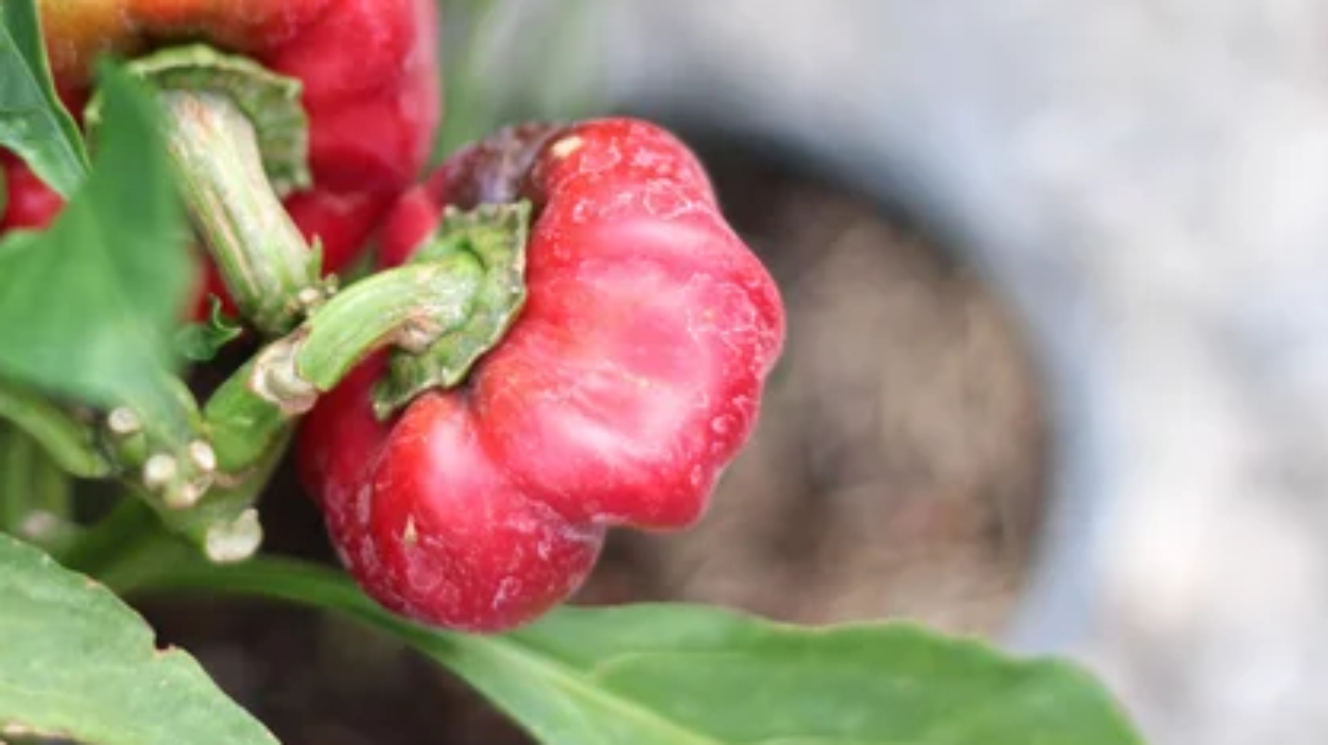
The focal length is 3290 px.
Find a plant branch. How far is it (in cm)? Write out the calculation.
Position in the image: (339, 351)
Edges: (211, 434), (476, 259)
Size in the image = sqrt((476 - 211)^2 + (434 - 259)^2) = 318 px
True size: about 3.8 cm
Depth = focal length * true size / size in the image = 3290 * 3.8 / 318 = 39.3 cm
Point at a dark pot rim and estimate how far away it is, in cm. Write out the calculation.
Position in the image: (1036, 319)
Edges: (813, 128), (1093, 612)
Size in the image = sqrt((1093 - 813)^2 + (612 - 128)^2) = 559 px
True size: about 10.4 cm
Depth = focal length * true size / size in the image = 3290 * 10.4 / 559 = 61.2 cm
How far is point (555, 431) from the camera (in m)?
0.392
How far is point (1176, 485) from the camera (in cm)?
73.6
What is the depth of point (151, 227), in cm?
31.9
